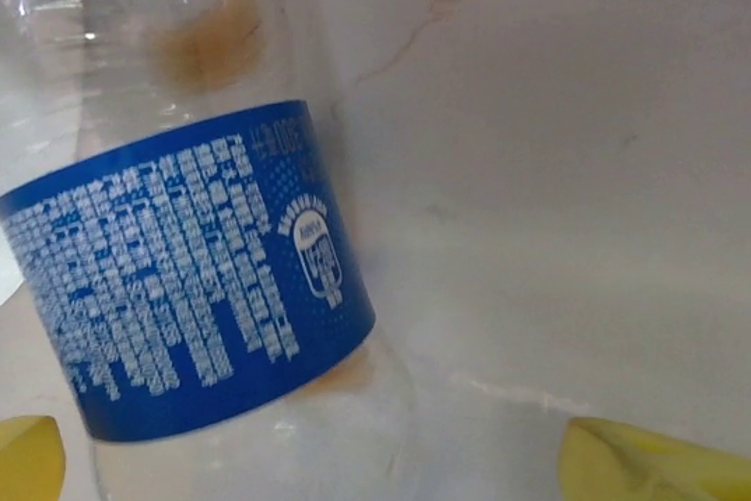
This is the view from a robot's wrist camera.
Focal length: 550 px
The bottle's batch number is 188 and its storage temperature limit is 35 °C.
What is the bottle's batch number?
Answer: The bottle's batch number is 188.
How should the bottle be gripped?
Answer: Gently, to avoid crushing it
What lateral and vertical jog brings the TCP onto the line toward the blue label at (x=186, y=321)? I need it in inches.
Answer: Move the gripper 0.7 inches to the left and 1.1 inches up.
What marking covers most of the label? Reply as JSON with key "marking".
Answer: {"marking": "rows of small white printed text"}
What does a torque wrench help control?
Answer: How tightly a bolt is turned
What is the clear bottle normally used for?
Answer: Holding drinks
